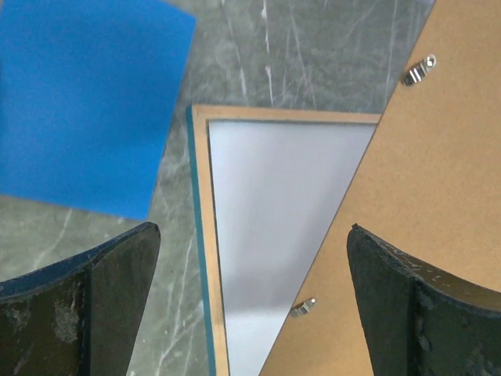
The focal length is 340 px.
What left-right shift would put the TCP in line with the board at (498, 180)? Use centimetres.
Answer:
Right by 16.0 cm
